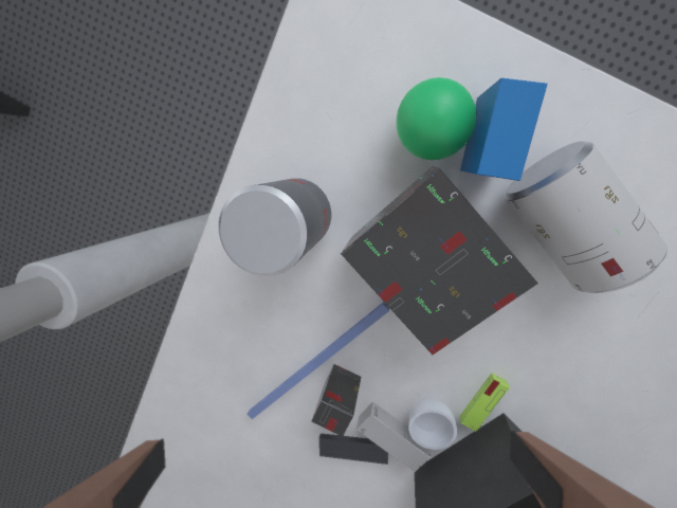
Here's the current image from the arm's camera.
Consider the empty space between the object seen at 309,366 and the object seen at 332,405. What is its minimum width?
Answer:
1.0 centimeters
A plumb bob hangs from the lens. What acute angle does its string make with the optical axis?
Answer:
18°
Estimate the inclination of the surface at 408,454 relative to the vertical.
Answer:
90°
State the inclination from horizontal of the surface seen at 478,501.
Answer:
90°
